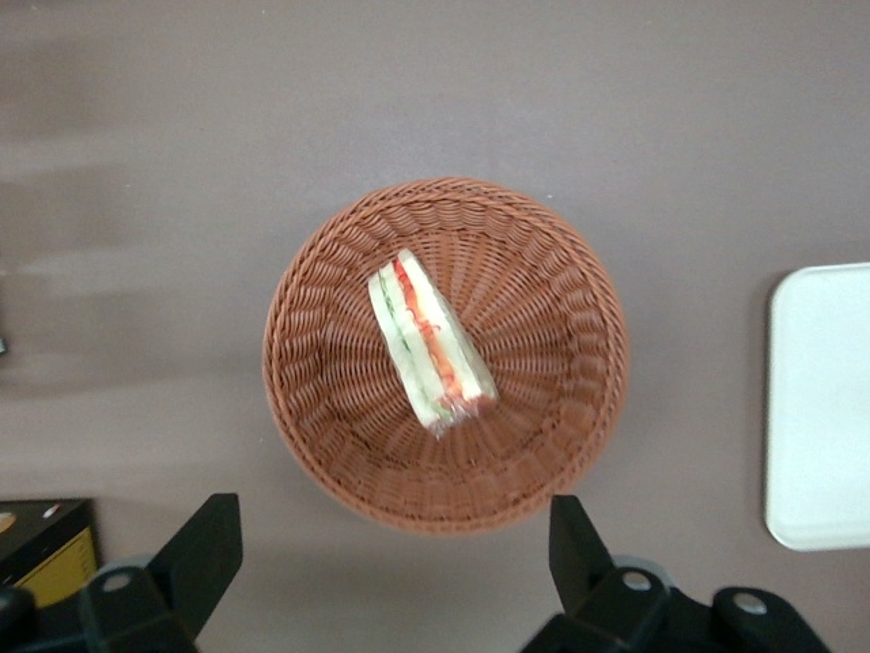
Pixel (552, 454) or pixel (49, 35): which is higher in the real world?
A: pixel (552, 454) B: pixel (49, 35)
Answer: A: pixel (552, 454)
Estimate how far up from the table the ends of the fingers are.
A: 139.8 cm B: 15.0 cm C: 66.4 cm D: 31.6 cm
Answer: D: 31.6 cm
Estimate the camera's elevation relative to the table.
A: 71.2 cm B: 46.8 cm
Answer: B: 46.8 cm
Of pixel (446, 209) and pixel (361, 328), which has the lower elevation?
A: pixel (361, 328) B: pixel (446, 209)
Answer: A: pixel (361, 328)
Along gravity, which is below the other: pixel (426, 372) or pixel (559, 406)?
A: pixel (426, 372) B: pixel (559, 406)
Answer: B: pixel (559, 406)
